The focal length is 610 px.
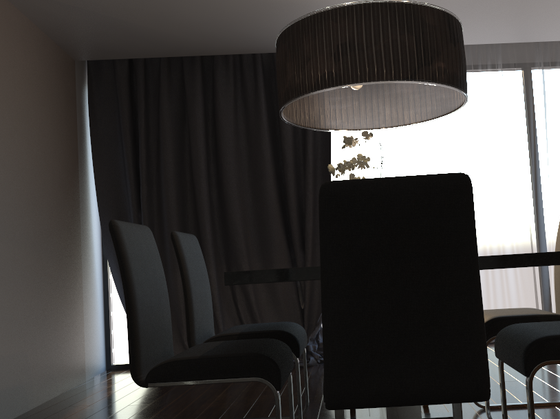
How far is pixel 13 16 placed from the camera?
3962 millimetres

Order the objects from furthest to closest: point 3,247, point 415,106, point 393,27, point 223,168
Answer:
point 223,168 > point 3,247 > point 415,106 > point 393,27

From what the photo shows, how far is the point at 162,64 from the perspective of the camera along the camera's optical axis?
5169 millimetres

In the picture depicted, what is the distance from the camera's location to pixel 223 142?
5095 millimetres

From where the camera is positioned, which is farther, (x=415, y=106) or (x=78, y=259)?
(x=78, y=259)

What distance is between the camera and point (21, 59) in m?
4.03

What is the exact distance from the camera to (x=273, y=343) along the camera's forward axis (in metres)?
2.27

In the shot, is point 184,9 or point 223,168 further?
point 223,168

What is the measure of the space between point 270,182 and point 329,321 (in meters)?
3.64

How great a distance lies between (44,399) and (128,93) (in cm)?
250

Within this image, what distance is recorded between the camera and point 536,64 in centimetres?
531

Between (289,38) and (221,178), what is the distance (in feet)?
9.07

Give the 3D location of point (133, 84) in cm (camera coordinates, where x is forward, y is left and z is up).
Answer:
(528, 123, 105)

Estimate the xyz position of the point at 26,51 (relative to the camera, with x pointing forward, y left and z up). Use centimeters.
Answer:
(411, 163, 102)

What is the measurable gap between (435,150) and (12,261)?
3.42 m

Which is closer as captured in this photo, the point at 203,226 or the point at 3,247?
the point at 3,247

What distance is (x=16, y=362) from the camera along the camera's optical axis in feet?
12.1

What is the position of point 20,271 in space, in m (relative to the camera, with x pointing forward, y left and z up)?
(3.81, 1.56, -0.38)

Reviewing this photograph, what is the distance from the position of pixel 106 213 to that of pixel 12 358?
69.0 inches

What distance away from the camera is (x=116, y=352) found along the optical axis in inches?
208

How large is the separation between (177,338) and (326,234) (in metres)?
3.60

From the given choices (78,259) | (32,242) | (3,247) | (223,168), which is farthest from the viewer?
(223,168)

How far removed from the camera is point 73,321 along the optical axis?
4.57m
